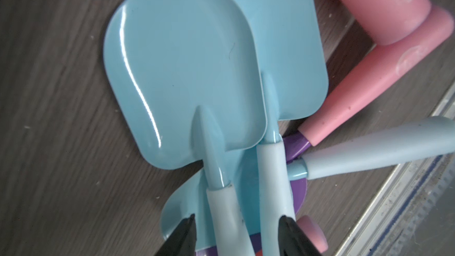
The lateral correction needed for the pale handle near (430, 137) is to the right.
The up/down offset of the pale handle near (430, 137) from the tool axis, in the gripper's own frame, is 0.033 metres up.
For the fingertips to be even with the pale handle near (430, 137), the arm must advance 0.036 metres.
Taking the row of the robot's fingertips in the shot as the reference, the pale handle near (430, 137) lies above it.
